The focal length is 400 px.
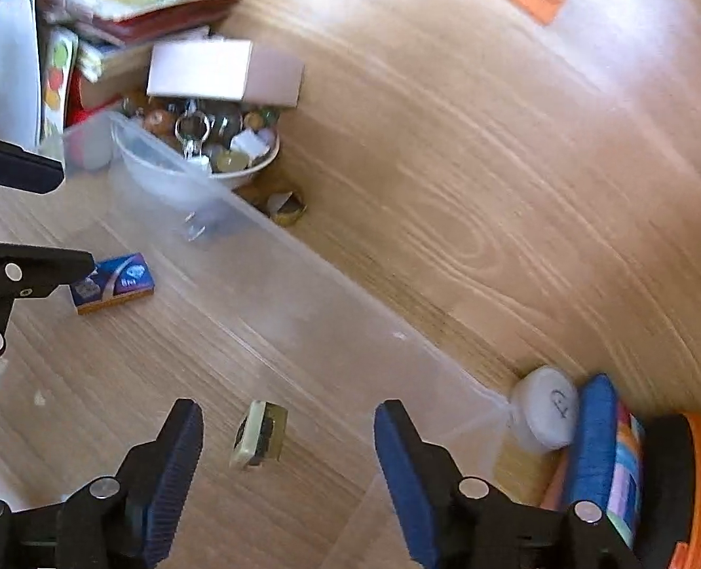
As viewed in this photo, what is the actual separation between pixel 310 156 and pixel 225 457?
0.209 meters

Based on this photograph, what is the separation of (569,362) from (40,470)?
353 millimetres

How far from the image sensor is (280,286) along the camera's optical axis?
193 millimetres

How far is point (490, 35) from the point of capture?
190mm

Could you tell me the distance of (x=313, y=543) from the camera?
6.71 inches

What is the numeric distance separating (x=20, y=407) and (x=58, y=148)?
5.26 inches

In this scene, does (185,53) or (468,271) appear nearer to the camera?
(185,53)

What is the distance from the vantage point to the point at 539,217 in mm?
242

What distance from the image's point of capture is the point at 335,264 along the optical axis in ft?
0.962

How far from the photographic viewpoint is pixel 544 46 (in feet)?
0.592

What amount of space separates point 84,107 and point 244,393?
0.204 m

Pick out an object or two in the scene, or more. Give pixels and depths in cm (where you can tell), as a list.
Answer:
- clear plastic bin (358, 308)
- cream mahjong tile (258, 433): 15.5 cm
- white round case (544, 408): 26.4 cm

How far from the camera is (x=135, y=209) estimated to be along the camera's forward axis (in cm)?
22.7

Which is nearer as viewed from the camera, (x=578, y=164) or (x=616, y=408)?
(x=578, y=164)

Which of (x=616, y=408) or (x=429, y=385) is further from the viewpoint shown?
(x=616, y=408)

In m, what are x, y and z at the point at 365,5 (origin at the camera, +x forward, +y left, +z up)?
(0.206, -0.017, 0.171)

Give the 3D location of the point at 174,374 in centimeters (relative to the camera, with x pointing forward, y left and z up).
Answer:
(19.1, 9.0, -4.6)

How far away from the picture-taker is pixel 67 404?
154mm
